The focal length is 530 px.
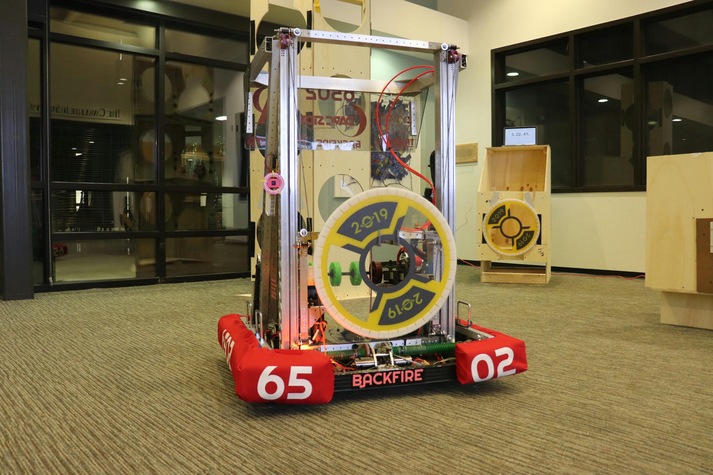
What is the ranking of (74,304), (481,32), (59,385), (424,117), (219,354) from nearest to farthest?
(59,385), (219,354), (74,304), (424,117), (481,32)

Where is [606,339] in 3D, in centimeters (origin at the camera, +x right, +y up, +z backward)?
(121, -49, -257)

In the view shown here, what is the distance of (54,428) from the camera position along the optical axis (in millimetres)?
1523

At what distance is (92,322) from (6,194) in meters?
1.38

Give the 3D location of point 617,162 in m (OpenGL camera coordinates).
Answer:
(2.61, 0.75, -5.32)

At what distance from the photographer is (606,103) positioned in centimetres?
540

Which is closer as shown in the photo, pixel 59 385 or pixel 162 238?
pixel 59 385

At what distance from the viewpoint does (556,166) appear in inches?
227

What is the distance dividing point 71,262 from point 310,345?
3.46m

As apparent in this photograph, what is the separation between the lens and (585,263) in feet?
17.7

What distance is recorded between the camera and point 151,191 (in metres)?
4.85

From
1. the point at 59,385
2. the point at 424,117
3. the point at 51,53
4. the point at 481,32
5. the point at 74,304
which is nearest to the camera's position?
the point at 59,385

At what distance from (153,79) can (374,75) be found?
2.24m

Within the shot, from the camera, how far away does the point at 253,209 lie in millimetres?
3373

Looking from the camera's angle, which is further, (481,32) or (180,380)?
(481,32)

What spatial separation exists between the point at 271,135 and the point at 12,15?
117 inches

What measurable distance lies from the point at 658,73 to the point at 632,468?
15.8ft

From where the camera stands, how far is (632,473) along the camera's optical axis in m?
1.24

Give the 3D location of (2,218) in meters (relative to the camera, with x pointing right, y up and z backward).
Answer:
(-2.48, 0.13, -3.71)

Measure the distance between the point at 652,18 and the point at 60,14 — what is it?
207 inches

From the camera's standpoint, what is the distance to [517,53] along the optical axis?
600 centimetres

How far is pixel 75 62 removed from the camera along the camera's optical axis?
454 cm

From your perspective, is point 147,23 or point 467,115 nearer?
point 147,23
